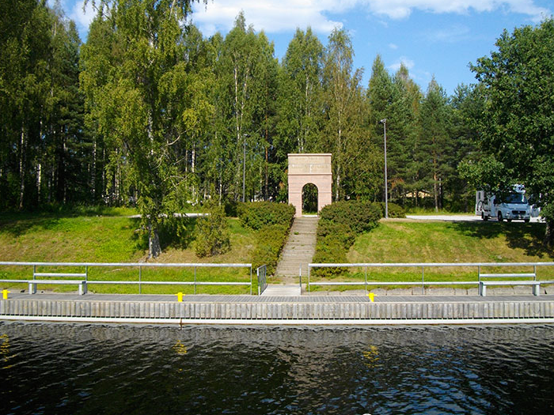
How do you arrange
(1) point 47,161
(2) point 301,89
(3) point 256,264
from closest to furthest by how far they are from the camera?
(3) point 256,264
(1) point 47,161
(2) point 301,89

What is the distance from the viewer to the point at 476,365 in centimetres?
1241

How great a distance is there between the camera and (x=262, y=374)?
472 inches

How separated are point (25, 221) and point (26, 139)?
9266 mm

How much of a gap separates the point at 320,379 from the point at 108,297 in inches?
396

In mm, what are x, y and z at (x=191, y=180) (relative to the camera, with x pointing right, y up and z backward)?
(-4946, 1555, -27160)

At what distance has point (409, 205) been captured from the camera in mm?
60099

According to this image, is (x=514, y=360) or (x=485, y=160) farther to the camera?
(x=485, y=160)

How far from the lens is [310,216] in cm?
3616

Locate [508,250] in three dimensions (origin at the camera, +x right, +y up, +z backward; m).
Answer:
(13.53, -2.54, -27.22)

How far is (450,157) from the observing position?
5444 cm

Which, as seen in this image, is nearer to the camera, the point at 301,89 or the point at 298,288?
the point at 298,288

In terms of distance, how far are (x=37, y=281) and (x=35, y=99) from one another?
21.8 metres

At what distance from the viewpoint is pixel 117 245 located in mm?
29232

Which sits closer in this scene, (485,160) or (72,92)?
(485,160)

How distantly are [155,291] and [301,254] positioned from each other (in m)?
10.1

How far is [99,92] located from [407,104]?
48037mm

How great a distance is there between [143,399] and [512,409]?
26.3 ft

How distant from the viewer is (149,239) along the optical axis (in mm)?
27242

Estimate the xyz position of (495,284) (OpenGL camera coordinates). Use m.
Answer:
(8.43, -2.96, -17.97)

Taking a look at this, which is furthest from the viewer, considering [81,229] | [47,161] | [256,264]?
[47,161]

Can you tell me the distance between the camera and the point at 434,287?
20337mm

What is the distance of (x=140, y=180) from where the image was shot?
25.8m
